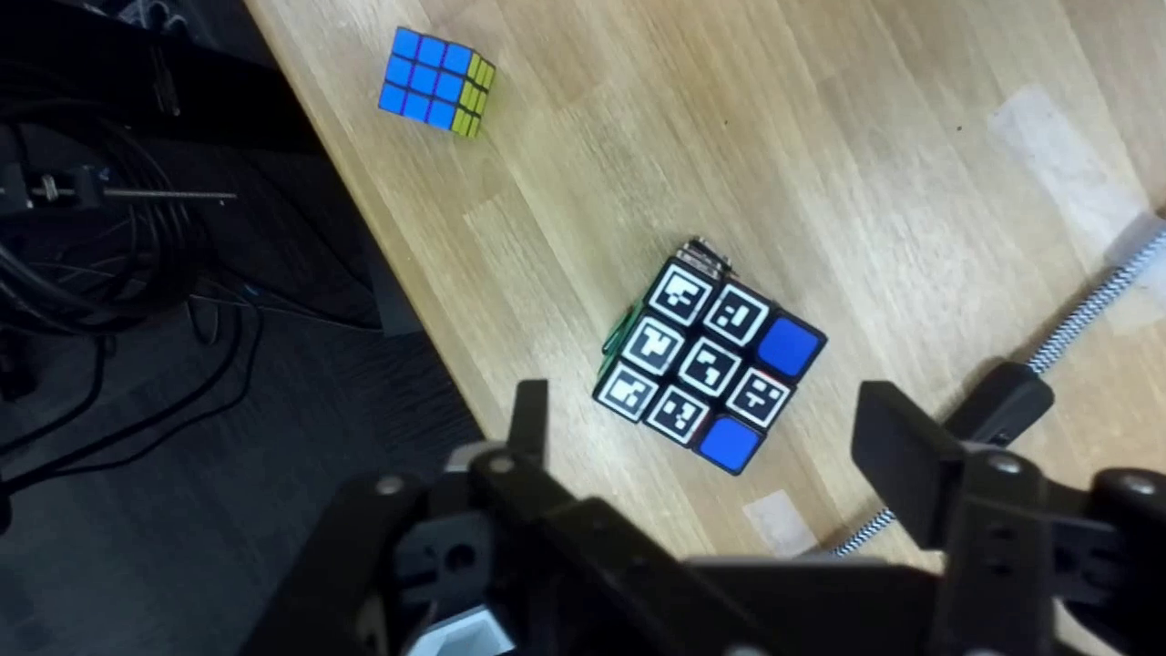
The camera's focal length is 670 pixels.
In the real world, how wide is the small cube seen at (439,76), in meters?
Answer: Close to 0.036 m.
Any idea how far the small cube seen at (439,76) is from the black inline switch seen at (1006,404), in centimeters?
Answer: ~22.8 cm
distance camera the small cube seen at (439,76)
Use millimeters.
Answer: Roughly 230 mm.
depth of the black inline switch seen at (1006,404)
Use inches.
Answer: It's 9.2 in away.
